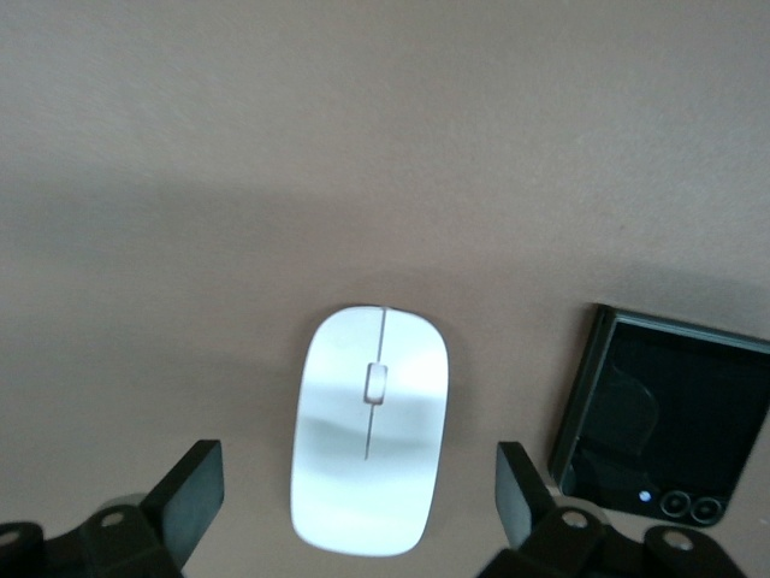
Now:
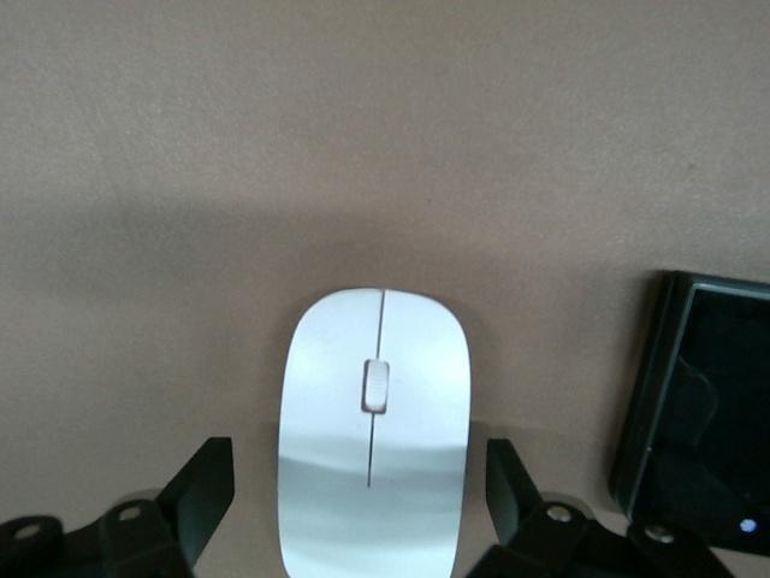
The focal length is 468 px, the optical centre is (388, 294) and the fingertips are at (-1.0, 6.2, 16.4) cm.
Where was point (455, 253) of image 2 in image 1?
[441, 281]
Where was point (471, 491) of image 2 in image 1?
[442, 465]
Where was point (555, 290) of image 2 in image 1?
[515, 314]
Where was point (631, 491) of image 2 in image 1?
[562, 470]
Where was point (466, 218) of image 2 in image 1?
[451, 255]
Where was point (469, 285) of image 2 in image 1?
[450, 307]
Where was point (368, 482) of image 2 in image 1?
[366, 456]
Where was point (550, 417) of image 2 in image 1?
[506, 411]
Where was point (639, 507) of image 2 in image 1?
[568, 481]
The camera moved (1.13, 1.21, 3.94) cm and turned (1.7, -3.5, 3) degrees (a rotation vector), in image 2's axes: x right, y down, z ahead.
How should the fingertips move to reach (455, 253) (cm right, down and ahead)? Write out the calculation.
Match in image 1: (441, 281)
Lens distortion: small
Corrected for the turn = (441, 281) rotated by (-1.7, 3.5, -3) degrees = (470, 291)
Parallax in y = 291 - 253 = 38 px
Pixels from centre = 291 - 294 = -3 px
Depth = (focal length * move down - pixels from centre * move ahead) / parallax = (468 * 1.21 - (-3) * 3.94) / 38 = (566.28 - (-11.82)) / 38 = 578.1 / 38 = 15.2 cm
Right of the camera = (x - centre x) * depth / focal length = (455 - 388) * 15.2 / 468 = 2.2 cm
Down from the camera = (y - centre y) * depth / focal length = (253 - 294) * 15.2 / 468 = -1.3 cm
Offset = (right, down, depth) - fingertips = (2.2, -1.3, 15.2) - (-1.0, 6.2, 16.4) = (3.2, -7.5, -1.2) cm
Between the fingers? no
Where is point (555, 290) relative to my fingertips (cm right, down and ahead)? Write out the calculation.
Match in image 1: (515, 314)
Lens distortion: small
Corrected for the turn = (515, 314) rotated by (-1.7, 3.5, -3) degrees = (548, 321)
Parallax in y = 321 - 290 = 31 px
Pixels from centre = 321 - 294 = 27 px
Depth = (focal length * move down - pixels from centre * move ahead) / parallax = (468 * 1.21 - 27 * 3.94) / 31 = (566.28 - 106.38) / 31 = 459.9 / 31 = 14.8 cm
Right of the camera = (x - centre x) * depth / focal length = (555 - 388) * 14.8 / 468 = 5.3 cm
Down from the camera = (y - centre y) * depth / focal length = (290 - 294) * 14.8 / 468 = -0.1 cm
Offset = (right, down, depth) - fingertips = (5.3, -0.1, 14.8) - (-1.0, 6.2, 16.4) = (6.3, -6.3, -1.6) cm
Between the fingers? no
